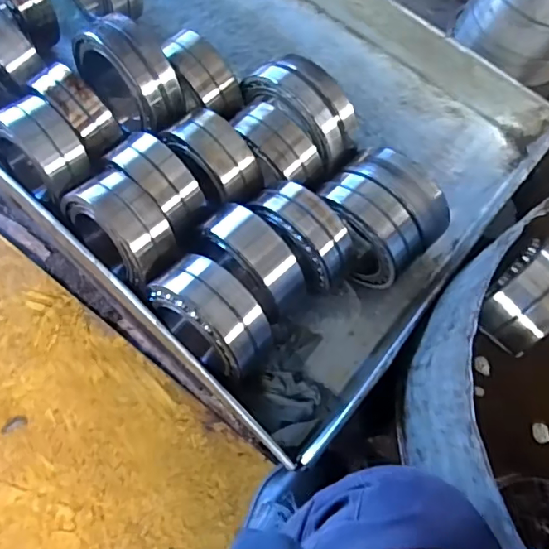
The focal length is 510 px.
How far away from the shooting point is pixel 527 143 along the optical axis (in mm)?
894

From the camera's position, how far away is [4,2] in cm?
71.0

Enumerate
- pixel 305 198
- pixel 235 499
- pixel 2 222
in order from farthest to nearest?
pixel 2 222
pixel 235 499
pixel 305 198

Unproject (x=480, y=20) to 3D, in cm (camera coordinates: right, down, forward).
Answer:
(33.3, -41.4, 83.5)

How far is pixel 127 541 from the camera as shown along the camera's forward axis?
73.5cm

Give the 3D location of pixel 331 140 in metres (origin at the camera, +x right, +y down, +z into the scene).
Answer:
(0.078, -0.187, 0.708)

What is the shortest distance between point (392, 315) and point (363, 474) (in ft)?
1.252

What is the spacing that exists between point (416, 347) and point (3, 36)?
71.1cm

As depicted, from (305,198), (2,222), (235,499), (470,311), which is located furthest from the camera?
(2,222)

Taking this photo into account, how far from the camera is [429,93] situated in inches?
36.66

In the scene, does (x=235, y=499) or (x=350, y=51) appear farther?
(x=350, y=51)

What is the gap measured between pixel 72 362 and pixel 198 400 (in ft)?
0.677

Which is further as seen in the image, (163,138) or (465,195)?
(465,195)

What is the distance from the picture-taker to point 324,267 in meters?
0.670

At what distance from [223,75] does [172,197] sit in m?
0.211

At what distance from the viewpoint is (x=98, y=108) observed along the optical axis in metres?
0.674

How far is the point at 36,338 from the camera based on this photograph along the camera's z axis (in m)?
0.791

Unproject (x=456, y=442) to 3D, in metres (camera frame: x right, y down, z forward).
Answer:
(0.181, 0.167, 0.553)

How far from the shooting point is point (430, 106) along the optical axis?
0.921 m

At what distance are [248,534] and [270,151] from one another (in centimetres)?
50.0

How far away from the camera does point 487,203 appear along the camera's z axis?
0.858 metres

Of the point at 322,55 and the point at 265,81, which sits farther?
the point at 322,55

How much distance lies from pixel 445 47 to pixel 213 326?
0.637 m
